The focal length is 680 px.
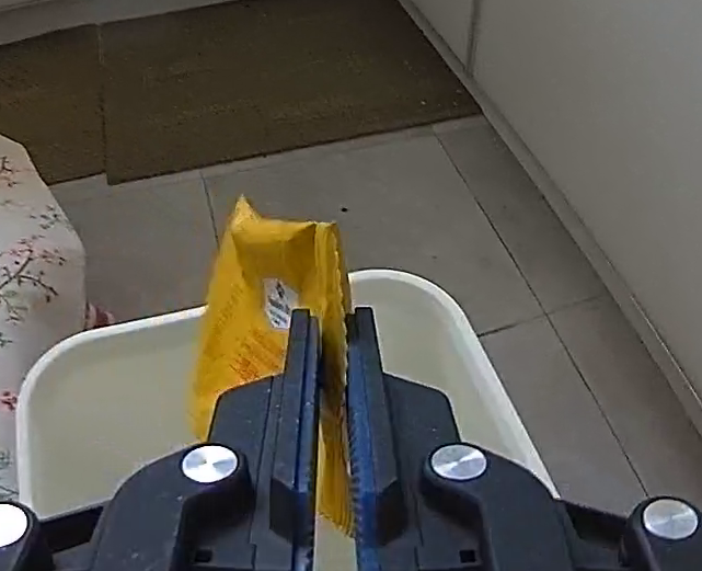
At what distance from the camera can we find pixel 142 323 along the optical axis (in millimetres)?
322

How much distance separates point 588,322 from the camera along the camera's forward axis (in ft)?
2.123

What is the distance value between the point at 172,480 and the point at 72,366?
10.39 inches

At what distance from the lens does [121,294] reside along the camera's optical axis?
2.171 ft

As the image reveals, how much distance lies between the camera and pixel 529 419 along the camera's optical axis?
22.98 inches

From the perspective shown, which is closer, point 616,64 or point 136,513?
point 136,513

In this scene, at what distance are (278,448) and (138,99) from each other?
0.861 m

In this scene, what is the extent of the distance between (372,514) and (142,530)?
0.027m

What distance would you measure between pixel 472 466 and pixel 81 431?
0.299 metres

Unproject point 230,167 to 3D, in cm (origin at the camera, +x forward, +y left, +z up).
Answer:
(77.9, 14.2, 13.8)

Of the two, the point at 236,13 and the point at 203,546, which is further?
the point at 236,13

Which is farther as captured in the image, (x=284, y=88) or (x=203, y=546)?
(x=284, y=88)

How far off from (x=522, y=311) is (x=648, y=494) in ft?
0.729

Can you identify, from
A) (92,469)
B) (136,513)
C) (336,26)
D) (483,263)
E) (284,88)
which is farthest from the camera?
(336,26)

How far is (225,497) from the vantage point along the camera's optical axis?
78 millimetres

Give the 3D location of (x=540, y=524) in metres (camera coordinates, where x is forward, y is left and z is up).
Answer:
(0.073, -0.022, -0.028)

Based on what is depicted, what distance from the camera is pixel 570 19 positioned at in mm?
530

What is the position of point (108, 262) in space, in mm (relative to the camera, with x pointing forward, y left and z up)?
(685, 255, 19)

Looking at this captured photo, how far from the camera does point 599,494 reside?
534 mm

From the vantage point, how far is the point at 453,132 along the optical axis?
82.6 cm

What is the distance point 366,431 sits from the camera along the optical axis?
0.091 meters

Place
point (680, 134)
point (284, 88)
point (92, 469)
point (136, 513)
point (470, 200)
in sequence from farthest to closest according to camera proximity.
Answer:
point (284, 88)
point (470, 200)
point (680, 134)
point (92, 469)
point (136, 513)

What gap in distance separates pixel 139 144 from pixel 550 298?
51.9 cm
